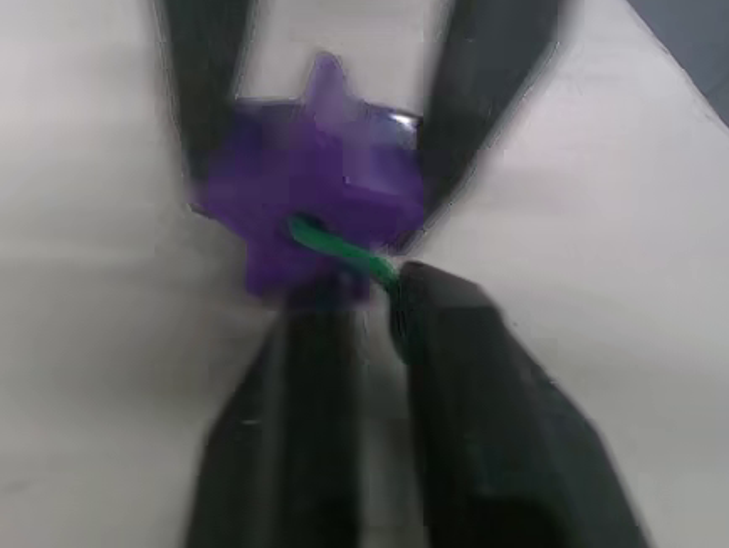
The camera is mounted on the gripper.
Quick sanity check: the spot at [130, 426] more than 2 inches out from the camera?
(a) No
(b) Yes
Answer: b
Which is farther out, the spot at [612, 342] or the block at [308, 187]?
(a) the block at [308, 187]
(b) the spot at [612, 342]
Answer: b
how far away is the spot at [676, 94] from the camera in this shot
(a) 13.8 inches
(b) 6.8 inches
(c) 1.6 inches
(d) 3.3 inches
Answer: b
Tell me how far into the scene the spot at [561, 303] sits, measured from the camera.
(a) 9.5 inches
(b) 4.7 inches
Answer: b
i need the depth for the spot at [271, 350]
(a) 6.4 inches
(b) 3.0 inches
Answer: b
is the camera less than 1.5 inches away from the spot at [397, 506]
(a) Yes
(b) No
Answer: b
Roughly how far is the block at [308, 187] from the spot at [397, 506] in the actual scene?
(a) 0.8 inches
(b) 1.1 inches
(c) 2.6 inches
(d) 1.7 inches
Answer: d
